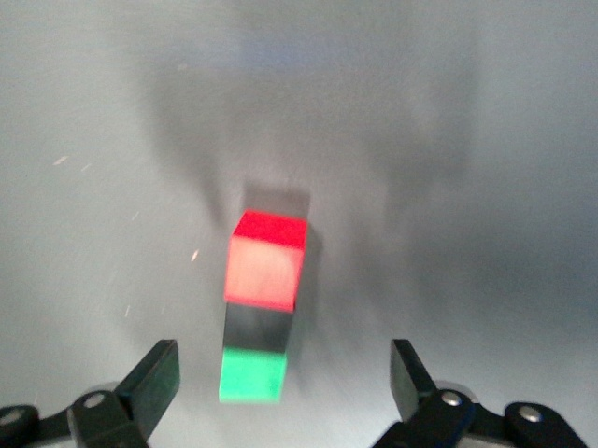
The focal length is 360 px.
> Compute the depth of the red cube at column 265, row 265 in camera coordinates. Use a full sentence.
From where the picture was taken, the red cube at column 265, row 265 is about 15.7 cm away.
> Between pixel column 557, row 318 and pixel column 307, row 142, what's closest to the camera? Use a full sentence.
In the comparison between pixel column 557, row 318 and pixel column 307, row 142, the closer to the camera is pixel column 307, row 142.
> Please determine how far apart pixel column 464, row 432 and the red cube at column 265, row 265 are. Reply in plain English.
Straight-line distance, pixel column 464, row 432 to the red cube at column 265, row 265: 9.4 cm.
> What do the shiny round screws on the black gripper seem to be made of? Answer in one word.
Metal
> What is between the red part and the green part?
A dark grey section
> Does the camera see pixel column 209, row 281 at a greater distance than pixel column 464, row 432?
yes
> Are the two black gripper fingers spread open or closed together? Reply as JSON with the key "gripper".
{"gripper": "open"}
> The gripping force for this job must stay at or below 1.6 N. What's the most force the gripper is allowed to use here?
The gripper may use at most 1.6 N of force.
